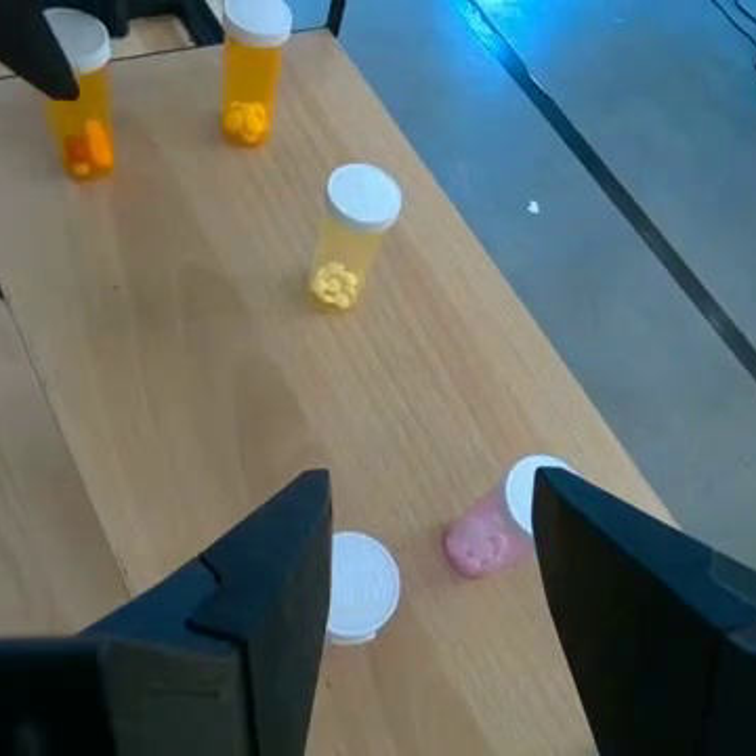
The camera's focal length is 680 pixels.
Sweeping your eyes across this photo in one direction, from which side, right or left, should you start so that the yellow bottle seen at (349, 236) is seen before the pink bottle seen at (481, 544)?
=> Left.
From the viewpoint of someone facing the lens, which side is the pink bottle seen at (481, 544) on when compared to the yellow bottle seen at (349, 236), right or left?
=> Left.
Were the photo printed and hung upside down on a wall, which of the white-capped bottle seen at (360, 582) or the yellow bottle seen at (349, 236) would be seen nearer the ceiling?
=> The white-capped bottle.
